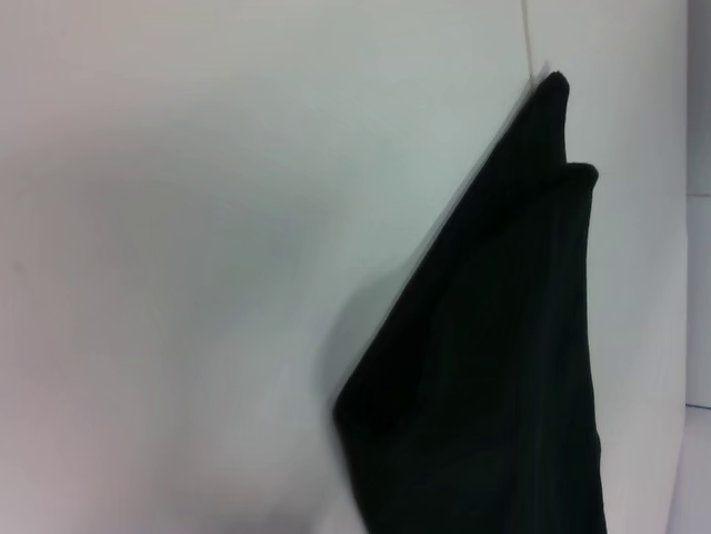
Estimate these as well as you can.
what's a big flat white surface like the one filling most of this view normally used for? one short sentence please a flat surface like that is usually for putting things on or working at.
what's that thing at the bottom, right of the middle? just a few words something dark with pointed corners, maybe fabric
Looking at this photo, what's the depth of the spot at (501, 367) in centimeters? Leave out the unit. 22.8
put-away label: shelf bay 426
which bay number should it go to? bay 426
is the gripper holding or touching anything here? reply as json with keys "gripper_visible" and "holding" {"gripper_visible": "unclear", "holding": "unclear"}
